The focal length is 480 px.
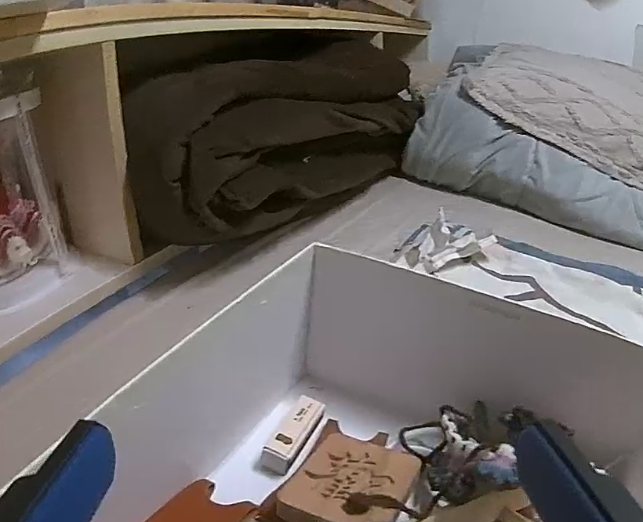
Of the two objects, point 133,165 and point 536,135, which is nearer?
point 133,165

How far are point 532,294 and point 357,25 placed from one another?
60.5cm

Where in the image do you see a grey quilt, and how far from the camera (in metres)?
(630,143), 0.737 metres

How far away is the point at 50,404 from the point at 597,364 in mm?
415

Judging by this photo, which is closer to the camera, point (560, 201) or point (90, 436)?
point (90, 436)

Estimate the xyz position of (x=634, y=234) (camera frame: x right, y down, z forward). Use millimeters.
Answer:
(539, -52, 705)

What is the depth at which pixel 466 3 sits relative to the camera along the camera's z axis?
3.676 ft

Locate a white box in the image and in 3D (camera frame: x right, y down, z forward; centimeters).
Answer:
(474, 346), at (9.9, 5.5, 29.9)

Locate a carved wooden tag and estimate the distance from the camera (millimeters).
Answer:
[356,476], 258 millimeters

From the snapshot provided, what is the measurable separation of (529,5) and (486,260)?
87.1cm

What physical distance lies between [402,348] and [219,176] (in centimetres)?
25.2

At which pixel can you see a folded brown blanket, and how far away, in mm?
(270, 143), 524 mm

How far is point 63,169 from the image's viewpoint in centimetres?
50.1

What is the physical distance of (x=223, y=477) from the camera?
27.9 cm

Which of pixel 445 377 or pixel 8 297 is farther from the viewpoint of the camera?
pixel 8 297

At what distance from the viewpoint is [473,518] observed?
219 millimetres

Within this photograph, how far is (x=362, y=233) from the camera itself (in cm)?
66.8

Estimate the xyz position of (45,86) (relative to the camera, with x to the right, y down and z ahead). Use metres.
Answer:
(-0.305, -0.199, 0.448)

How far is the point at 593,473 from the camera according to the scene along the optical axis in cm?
7.9

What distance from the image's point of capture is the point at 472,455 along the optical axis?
236 mm

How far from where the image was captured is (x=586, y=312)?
49.0 cm
